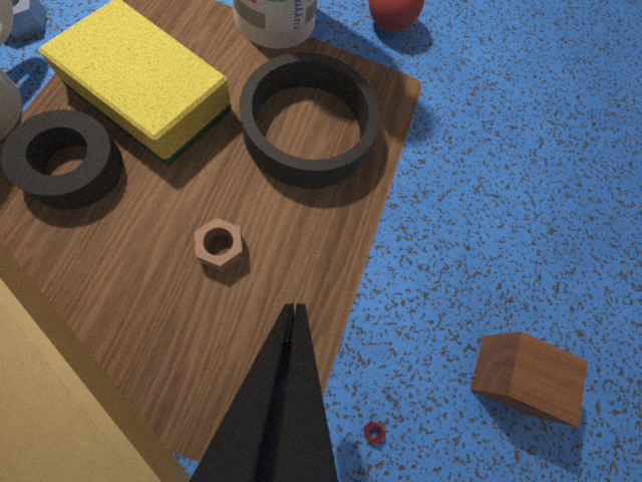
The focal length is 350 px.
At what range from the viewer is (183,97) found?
0.210 metres

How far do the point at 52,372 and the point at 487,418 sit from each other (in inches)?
9.39

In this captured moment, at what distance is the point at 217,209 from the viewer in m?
0.224

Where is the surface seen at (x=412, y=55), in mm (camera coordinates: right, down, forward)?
(74, -150, 287)

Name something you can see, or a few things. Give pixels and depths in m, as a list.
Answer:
- block (531, 377): 0.179 m
- nut (217, 231): 0.212 m
- sponge (139, 79): 0.210 m

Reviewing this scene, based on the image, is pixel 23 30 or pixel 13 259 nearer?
pixel 13 259

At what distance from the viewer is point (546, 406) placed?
0.576ft

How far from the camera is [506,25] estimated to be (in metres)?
0.312

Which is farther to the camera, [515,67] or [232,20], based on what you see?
[515,67]

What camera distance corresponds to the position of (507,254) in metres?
0.241

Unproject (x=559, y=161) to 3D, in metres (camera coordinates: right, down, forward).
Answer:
(0.183, -0.061, 0.272)

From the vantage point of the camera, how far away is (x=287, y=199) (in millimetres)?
232

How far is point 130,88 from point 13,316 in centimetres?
13.5

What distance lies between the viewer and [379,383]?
0.204 metres

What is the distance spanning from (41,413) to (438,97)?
320 mm

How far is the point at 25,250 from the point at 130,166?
0.246 ft

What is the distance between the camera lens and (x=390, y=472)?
0.624 ft

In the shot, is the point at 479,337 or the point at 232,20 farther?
the point at 232,20
